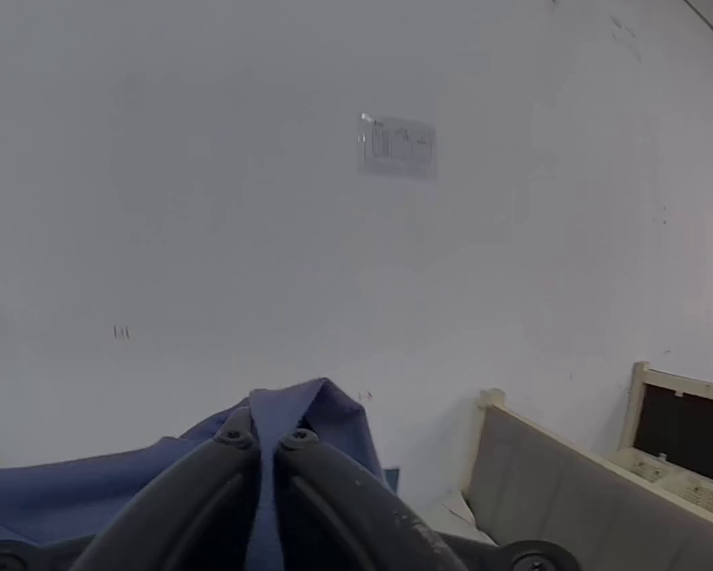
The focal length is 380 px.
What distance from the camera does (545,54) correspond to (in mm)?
1104

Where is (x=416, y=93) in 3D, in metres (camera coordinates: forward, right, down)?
(0.961, 0.185, -0.515)

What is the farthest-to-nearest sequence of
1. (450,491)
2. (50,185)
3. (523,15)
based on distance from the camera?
(523,15)
(450,491)
(50,185)

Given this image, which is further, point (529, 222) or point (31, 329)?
point (529, 222)

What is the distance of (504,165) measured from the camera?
1.049m

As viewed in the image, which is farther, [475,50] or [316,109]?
[475,50]

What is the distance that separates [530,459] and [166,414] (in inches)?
32.95

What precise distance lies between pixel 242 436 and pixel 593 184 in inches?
56.40

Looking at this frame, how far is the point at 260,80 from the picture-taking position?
838 mm

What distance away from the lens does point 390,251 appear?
0.955 m

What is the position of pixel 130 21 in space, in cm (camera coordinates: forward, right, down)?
(71.9, -57.2, -70.5)

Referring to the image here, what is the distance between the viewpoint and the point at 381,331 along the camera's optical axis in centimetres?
95.7

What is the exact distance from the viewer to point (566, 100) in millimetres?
1129

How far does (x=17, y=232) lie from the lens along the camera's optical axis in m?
0.677

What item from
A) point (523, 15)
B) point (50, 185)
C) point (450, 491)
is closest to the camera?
point (50, 185)

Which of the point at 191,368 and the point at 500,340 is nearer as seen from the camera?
the point at 191,368

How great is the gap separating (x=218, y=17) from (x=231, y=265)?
668 mm

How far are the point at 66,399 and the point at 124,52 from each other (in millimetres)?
918

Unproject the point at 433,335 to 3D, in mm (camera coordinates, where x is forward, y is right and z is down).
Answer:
(999, 205, 133)

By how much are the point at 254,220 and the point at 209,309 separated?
0.767ft

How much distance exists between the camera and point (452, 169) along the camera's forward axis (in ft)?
3.275

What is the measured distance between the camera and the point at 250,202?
851 mm

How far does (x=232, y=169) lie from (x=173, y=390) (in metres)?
0.550
